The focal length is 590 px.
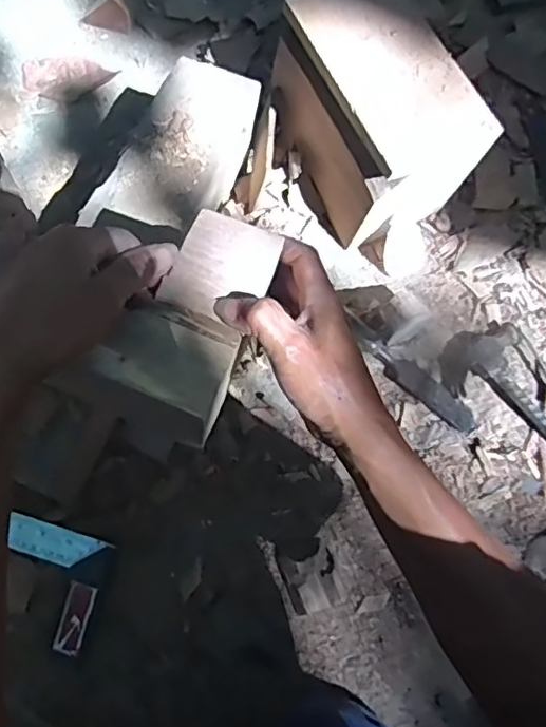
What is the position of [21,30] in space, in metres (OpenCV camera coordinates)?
(-0.363, -0.481, 0.787)

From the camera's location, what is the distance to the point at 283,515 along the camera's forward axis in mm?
643

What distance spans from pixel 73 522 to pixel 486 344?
49.5 cm

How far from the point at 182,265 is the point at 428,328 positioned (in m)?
0.435

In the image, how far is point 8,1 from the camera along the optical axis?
2.615 feet

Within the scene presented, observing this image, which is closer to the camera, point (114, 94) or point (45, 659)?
point (45, 659)

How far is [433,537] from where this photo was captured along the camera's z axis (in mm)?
369

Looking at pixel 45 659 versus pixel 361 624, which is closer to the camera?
pixel 45 659

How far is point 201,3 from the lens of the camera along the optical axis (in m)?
0.838

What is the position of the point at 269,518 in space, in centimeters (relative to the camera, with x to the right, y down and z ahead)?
(-1.0, 16.2, 64.0)

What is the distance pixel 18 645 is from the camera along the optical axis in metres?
0.566

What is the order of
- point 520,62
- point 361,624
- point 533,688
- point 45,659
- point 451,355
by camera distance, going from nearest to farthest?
1. point 533,688
2. point 45,659
3. point 361,624
4. point 451,355
5. point 520,62

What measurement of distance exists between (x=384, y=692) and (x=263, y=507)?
0.205 m

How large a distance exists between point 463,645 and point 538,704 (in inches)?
1.69

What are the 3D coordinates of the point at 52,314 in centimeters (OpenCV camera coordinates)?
(-11.8, -2.6, 29.7)

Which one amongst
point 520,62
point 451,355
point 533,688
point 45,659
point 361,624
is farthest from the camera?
point 520,62

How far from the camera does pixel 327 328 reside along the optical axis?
0.373 metres

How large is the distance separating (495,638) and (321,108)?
546 millimetres

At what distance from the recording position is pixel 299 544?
633 millimetres

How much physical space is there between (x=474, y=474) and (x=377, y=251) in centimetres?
28.3

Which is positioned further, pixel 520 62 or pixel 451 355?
pixel 520 62

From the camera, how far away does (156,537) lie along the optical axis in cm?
61.5

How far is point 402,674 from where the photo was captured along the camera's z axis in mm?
620
